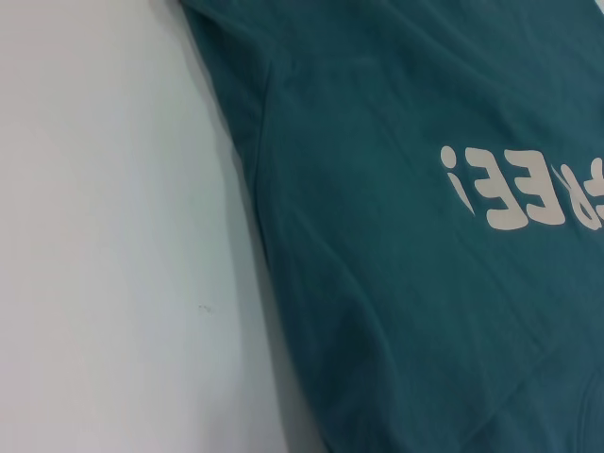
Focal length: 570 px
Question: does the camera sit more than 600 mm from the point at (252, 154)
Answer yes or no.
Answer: no

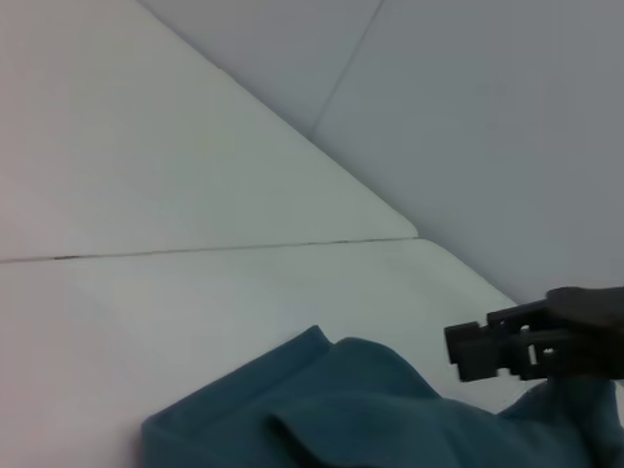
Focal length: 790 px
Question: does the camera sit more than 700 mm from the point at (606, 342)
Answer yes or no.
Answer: no

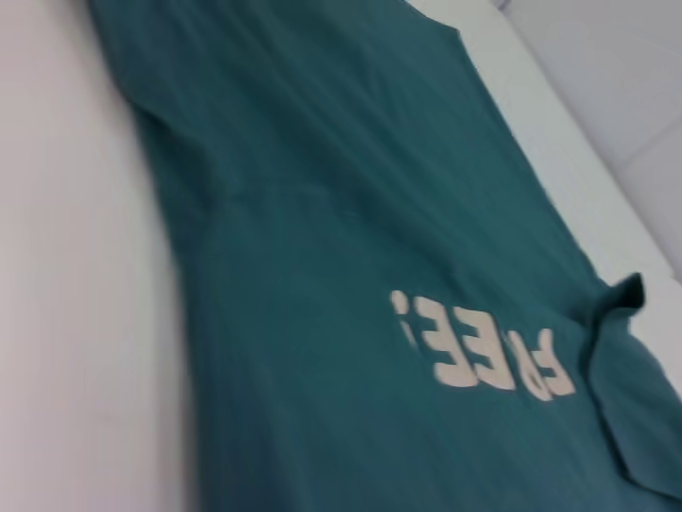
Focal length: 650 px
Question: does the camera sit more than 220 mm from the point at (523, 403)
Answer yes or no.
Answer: yes

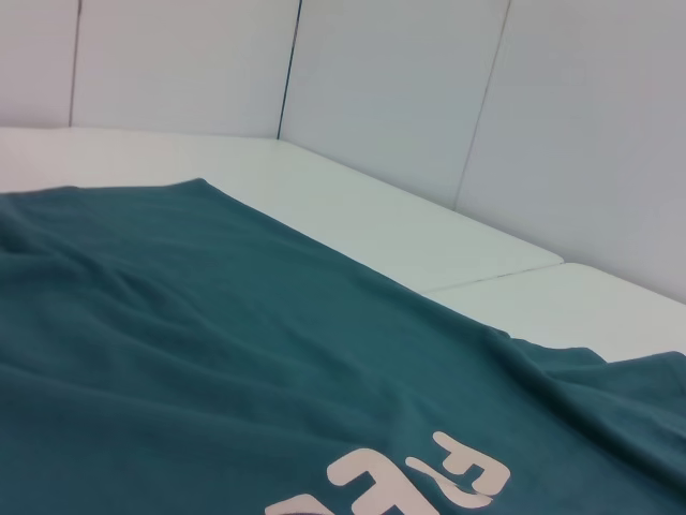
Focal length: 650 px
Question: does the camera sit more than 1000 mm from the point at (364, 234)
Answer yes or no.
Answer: no

